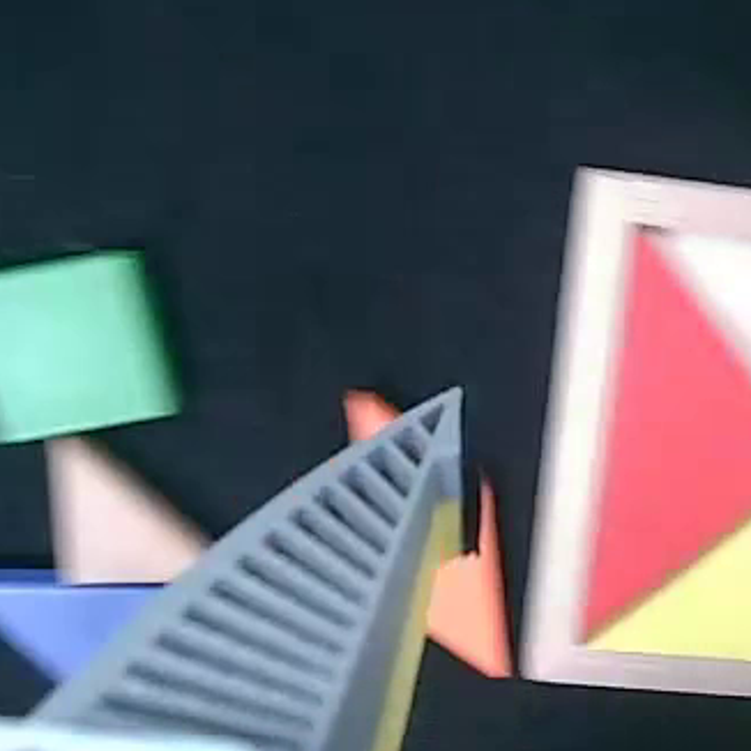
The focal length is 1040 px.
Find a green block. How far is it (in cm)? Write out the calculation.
Position in the image: (56, 337)
Endpoints: (43, 263), (75, 430)
Size in pixels = √((75 - 43)² + (430 - 263)²) = 170 px
Real size ≈ 3.5 cm
Depth = focal length × real size / size in pixels = 1040 × 3.5 / 170 = 21.4 cm
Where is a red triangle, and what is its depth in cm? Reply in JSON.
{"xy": [701, 448], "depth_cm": 23.5}
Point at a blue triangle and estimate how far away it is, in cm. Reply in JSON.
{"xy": [51, 620], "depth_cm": 22.9}
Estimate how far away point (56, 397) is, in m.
0.213
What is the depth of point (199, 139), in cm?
21.3
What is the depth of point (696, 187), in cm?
22.0
